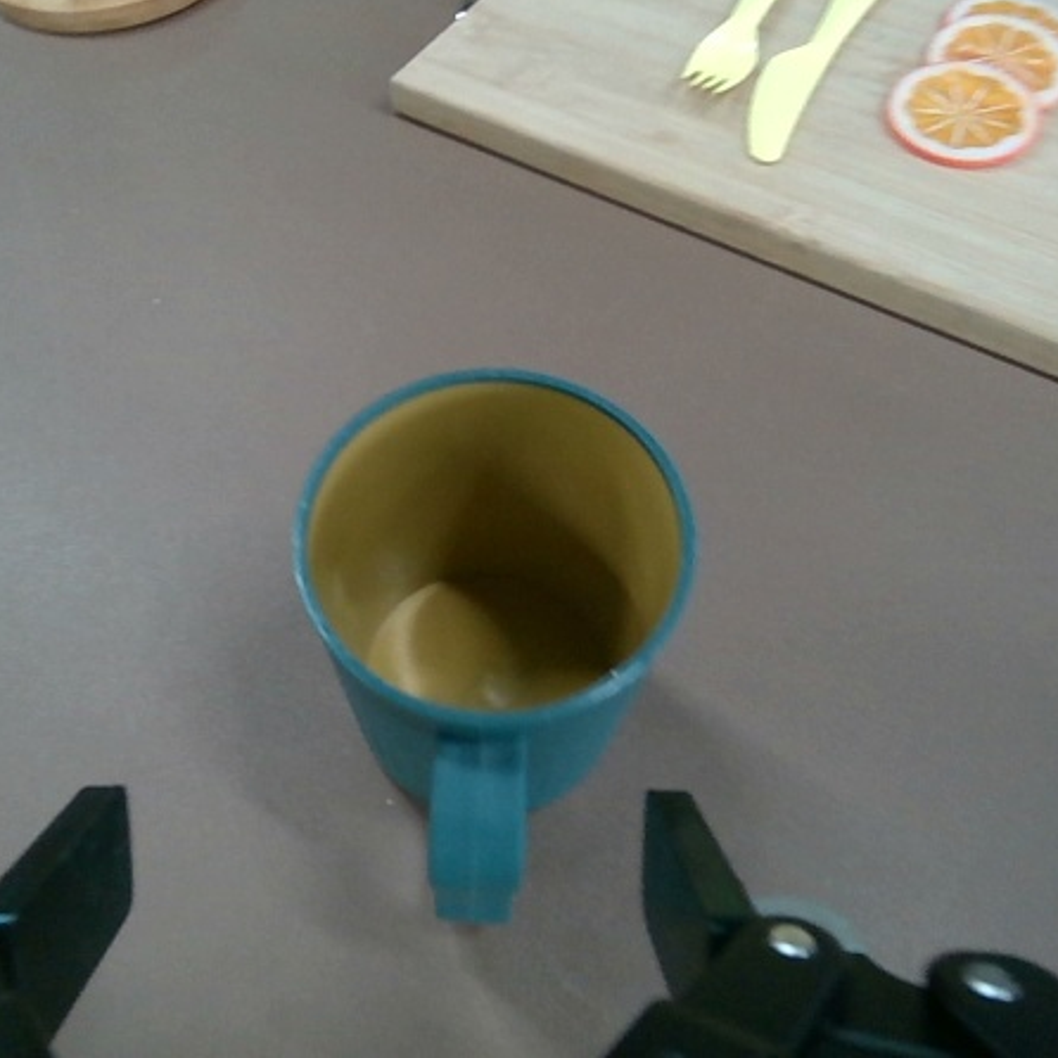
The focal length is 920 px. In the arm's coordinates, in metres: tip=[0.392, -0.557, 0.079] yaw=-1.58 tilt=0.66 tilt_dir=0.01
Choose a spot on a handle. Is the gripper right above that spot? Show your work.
Handle: at (475, 867)
Where the gripper would land: (412, 920)
Error right in the image ≈ 0.016 m
Error up in the image ≈ -0.001 m
Image right, in the arm's axes = (cos(yaw), sin(yaw)) = (cos(-1.58), sin(-1.58)) = (-0.009, -1.000)
Image up, in the arm's axes = (-sin(yaw), cos(yaw)) = (1.000, -0.009)
Move = error right × image right + error up × image up = 0.016 × (-0.009, -1.000) + (-0.001) × (1.000, -0.009) = (-0.001, -0.016) m
New position = tip + move = (0.392, -0.557) + (-0.001, -0.016) = (0.391, -0.573) m
Length of the move = √((-0.001)² + (-0.016)²) = 0.016 m
Lined up (within 0.02 m)? 0.016 < 0.02, so yes
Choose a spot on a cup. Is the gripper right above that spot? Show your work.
Cup: at (496, 525)
Where the gripper would land: (412, 920)
Error right in the image ≈ 0.025 m
Error up in the image ≈ 0.098 m
Image right, in the arm's axes = (cos(yaw), sin(yaw)) = (cos(-1.58), sin(-1.58)) = (-0.009, -1.000)
Image up, in the arm's axes = (-sin(yaw), cos(yaw)) = (1.000, -0.009)
Move = error right × image right + error up × image up = 0.025 × (-0.009, -1.000) + 0.098 × (1.000, -0.009) = (0.098, -0.026) m
New position = tip + move = (0.392, -0.557) + (0.098, -0.026) = (0.490, -0.583) m
Length of the move = √(0.098² + (-0.026)²) = 0.101 m
Lined up (within 0.02 m)? 0.101 ≥ 0.02, so no
